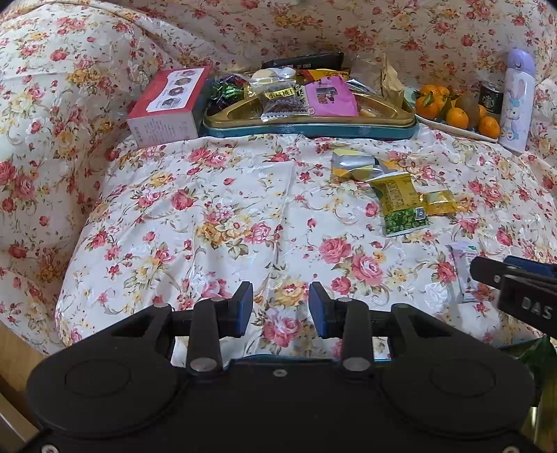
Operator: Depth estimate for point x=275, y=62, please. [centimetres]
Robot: 37.2 centimetres.
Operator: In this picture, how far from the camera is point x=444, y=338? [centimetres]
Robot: 6.3 centimetres.
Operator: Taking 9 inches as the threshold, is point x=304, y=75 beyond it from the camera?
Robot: Yes.
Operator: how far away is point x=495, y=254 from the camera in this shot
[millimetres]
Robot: 208 millimetres.
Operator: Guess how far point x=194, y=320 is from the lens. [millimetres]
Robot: 82 millimetres.
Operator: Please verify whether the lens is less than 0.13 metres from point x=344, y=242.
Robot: No.
